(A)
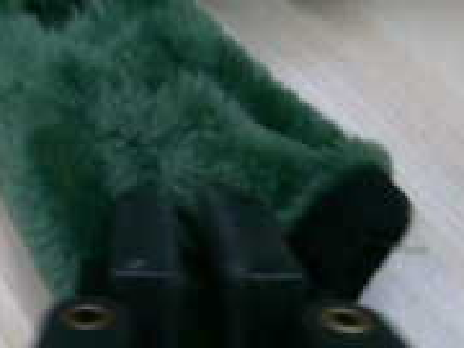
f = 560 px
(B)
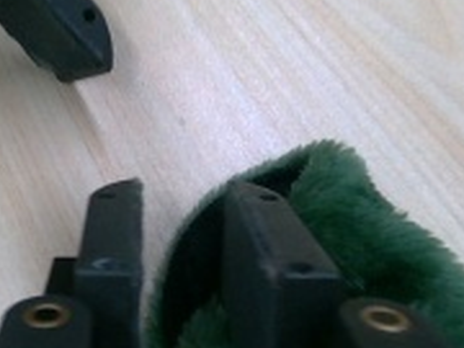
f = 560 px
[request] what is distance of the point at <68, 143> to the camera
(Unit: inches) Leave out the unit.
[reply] 4.9
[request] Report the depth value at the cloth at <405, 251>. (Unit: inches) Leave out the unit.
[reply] 3.3
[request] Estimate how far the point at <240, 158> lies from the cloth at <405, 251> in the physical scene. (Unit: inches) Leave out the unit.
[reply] 2.1
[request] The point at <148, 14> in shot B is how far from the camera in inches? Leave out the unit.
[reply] 5.6
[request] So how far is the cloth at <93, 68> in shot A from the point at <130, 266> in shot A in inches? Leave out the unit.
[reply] 2.0
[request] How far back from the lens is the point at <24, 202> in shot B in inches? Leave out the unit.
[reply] 4.7
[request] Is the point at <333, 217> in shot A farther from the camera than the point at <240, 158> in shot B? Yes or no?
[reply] no
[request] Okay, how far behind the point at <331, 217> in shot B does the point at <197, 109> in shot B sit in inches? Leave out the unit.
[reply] 1.8
